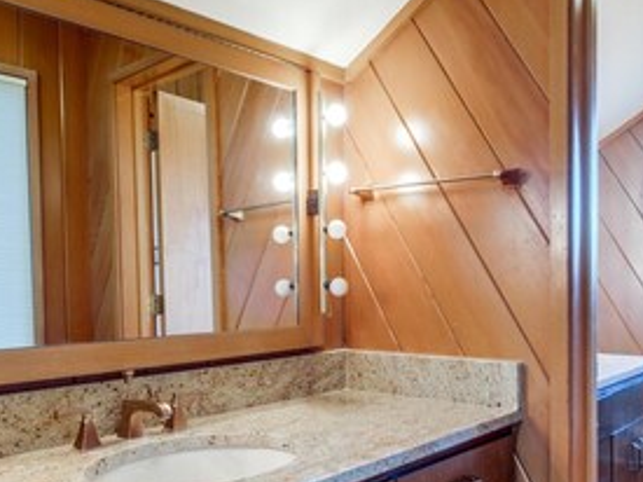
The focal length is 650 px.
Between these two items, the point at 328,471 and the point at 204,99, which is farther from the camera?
the point at 204,99

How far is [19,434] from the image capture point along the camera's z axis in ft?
4.42

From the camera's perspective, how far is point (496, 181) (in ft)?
5.84

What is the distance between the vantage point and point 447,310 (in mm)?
1878

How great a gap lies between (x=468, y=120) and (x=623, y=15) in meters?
1.16

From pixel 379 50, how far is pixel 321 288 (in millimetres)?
775

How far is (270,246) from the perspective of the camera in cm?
199

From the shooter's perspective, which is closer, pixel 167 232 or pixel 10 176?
pixel 10 176

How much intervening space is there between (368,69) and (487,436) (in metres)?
1.19

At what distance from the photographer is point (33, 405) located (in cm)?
138

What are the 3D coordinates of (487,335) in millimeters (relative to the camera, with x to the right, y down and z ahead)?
(460, 266, 1787)

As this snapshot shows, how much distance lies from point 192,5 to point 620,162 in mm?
2524

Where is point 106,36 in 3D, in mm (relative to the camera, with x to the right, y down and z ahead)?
(-517, -487, 1605)

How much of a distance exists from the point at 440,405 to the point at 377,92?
39.0 inches

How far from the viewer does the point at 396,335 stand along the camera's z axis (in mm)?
2006

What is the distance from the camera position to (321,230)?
2.09 meters

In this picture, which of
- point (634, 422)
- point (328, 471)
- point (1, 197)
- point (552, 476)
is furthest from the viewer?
point (634, 422)

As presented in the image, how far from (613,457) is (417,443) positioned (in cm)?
120

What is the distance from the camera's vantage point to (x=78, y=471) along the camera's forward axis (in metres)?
1.23

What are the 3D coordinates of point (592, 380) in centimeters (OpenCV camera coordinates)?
(71, 37, 167)

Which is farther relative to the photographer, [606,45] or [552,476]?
[606,45]

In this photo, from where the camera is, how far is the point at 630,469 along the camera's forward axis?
2.32 metres

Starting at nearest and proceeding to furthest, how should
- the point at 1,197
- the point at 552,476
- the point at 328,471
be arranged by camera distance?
the point at 328,471
the point at 1,197
the point at 552,476
